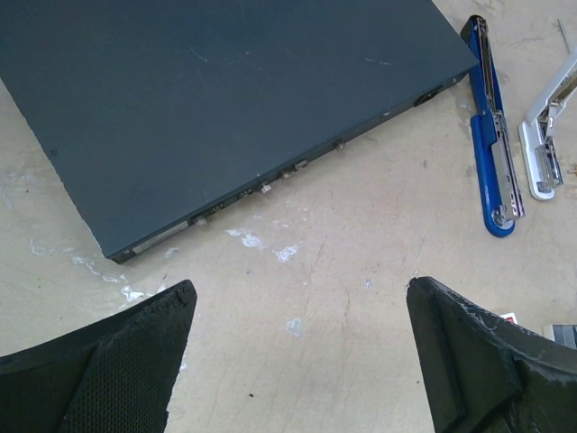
What's the z-distance of point <111, 306> from the camera? [meters]
0.348 m
What's the z-distance of point <435, 155> from the camera? [meters]
0.437 m
What's the z-distance of point <403, 142> from the camera? [meters]
0.436 m
What's the z-distance of point <105, 205> from the camera? [meters]
0.327 m
What's the z-distance of point <383, 230> from the camera? [meters]
0.402 m
What's the z-distance of point <99, 270> from the camera? [meters]
0.355 m
Estimate depth: point <128, 210>. [meters]
0.329 m
